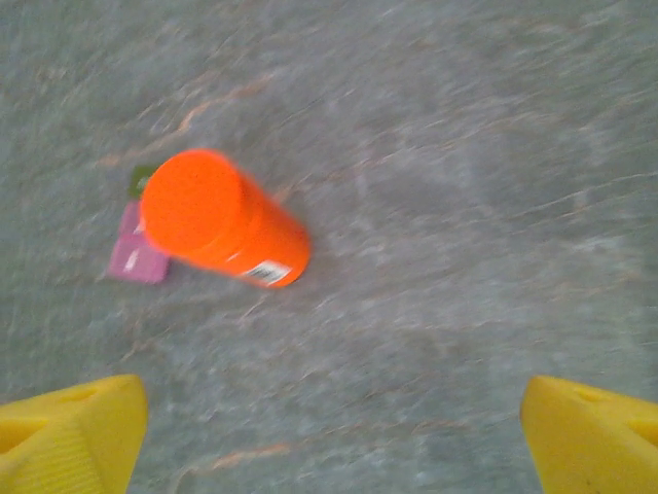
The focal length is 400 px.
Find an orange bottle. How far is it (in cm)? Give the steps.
Pixel: (209, 216)
Endpoints: (194, 263), (258, 186)
Span in pixels = sqrt((258 - 194)**2 + (263 - 186)**2) = 100 px
True span ~ 4.8 cm
Depth = focal length * true span / span in pixels = 400 * 4.8 / 100 = 19.2 cm
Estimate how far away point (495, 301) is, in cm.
24.0
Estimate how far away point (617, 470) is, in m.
0.065
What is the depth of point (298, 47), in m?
0.321
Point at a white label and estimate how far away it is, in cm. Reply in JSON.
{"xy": [268, 272], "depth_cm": 23.2}
